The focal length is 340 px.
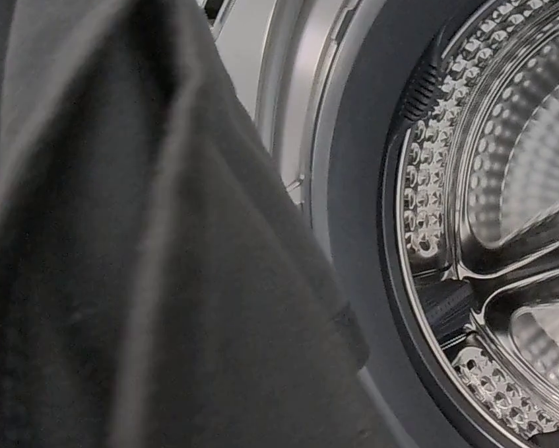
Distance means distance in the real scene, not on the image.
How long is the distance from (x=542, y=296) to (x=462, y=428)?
0.251m

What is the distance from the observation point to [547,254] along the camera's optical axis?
0.324m

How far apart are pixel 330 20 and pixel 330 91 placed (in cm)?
4.5

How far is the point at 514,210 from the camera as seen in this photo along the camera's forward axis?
370 mm

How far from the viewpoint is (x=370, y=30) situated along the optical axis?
0.165 m

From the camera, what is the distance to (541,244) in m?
0.332

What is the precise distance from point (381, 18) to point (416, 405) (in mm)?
227

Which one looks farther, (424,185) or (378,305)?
(424,185)

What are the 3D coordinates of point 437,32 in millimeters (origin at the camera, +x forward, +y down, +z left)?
(181, -115, -84)

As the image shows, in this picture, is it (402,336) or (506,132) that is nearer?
(402,336)

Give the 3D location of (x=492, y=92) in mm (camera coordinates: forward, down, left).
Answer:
(394, -186, -261)

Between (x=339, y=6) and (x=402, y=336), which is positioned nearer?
(x=339, y=6)

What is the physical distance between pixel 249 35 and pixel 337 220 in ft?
0.554

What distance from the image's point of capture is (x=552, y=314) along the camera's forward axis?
1.068 ft

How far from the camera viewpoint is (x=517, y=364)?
0.352m

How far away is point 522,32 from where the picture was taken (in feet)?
1.078

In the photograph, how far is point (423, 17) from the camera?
0.548ft

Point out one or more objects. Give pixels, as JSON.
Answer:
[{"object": "garment", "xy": [101, 350]}]
